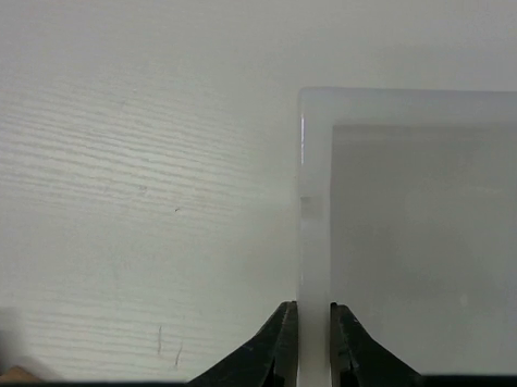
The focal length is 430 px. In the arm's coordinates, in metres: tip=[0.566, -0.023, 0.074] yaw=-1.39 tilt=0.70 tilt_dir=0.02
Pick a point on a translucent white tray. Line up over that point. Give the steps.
Translucent white tray: at (484, 226)
Where the gripper would land: (313, 312)
Offset right in the picture: about 0.097 m
Offset up in the picture: about 0.022 m
Picture right, in the arm's axes = (cos(yaw), sin(yaw)) = (cos(-1.39), sin(-1.39)) = (0.180, -0.984)
Picture up, in the arm's axes = (-sin(yaw), cos(yaw)) = (0.984, 0.180)
Move = offset right * picture right + offset up * picture up = 0.097 * (0.180, -0.984) + 0.022 * (0.984, 0.180) = (0.039, -0.091) m
New position = tip + move = (0.566, -0.023) + (0.039, -0.091) = (0.605, -0.114) m
Distance to move = sqrt(0.039^2 + (-0.091)^2) = 0.099 m
Already lined up (within 0.02 m)? 0.099 >= 0.02, so no
